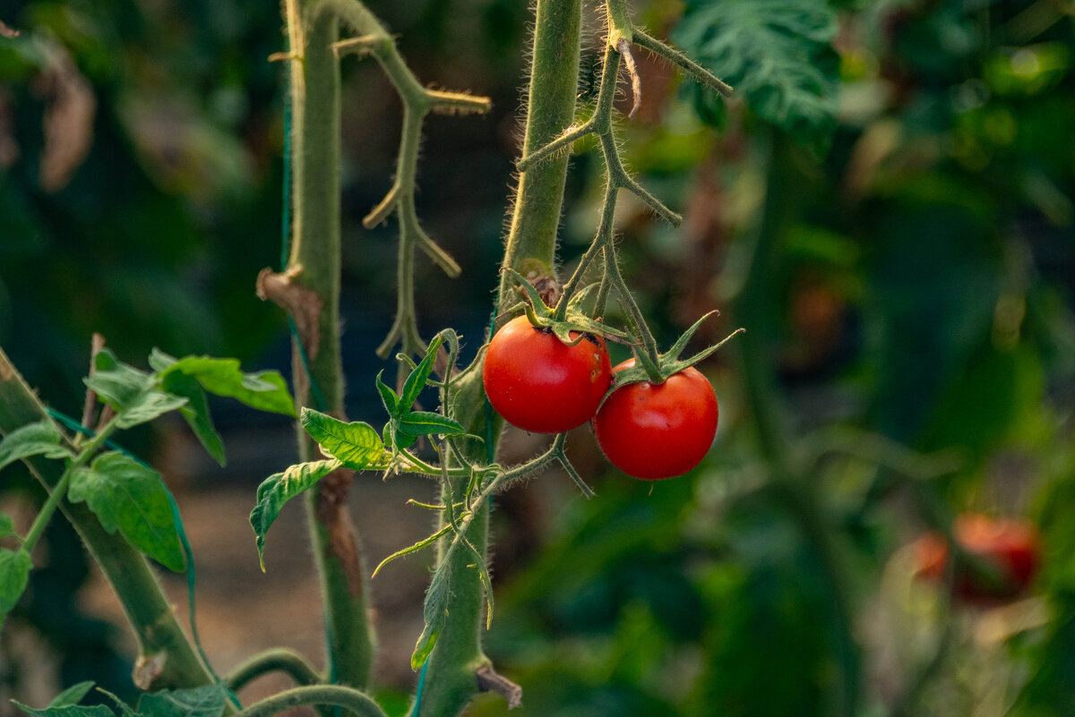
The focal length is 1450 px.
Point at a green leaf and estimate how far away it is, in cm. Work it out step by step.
Pixel: (231, 381)
Endpoints: (151, 356), (294, 400)
Size in the image = sqrt((294 - 151)**2 + (400 - 356)**2) = 150 px
Real size ~ 4.9 cm
Depth = focal length * real size / size in the image = 1450 * 4.9 / 150 = 47.4 cm
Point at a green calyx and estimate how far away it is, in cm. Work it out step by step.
Pixel: (666, 359)
Endpoints: (612, 384), (743, 328)
Size in the image = sqrt((743 - 612)**2 + (384 - 328)**2) = 142 px
Real size ~ 4.1 cm
Depth = focal length * real size / size in the image = 1450 * 4.1 / 142 = 41.9 cm
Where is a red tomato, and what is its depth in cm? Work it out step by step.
Pixel: (544, 377)
Endpoints: (484, 364), (606, 391)
Size in the image = sqrt((606 - 484)**2 + (391 - 364)**2) = 125 px
Real size ~ 3.5 cm
Depth = focal length * real size / size in the image = 1450 * 3.5 / 125 = 40.6 cm
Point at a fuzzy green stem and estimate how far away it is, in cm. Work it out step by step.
Pixel: (64, 484)
Endpoints: (21, 549), (113, 416)
Size in the image = sqrt((113 - 21)**2 + (549 - 416)**2) = 162 px
Real size ~ 4.9 cm
Depth = focal length * real size / size in the image = 1450 * 4.9 / 162 = 43.9 cm
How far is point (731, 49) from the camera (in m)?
0.519
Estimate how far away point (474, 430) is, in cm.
44.5
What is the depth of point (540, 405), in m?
0.401
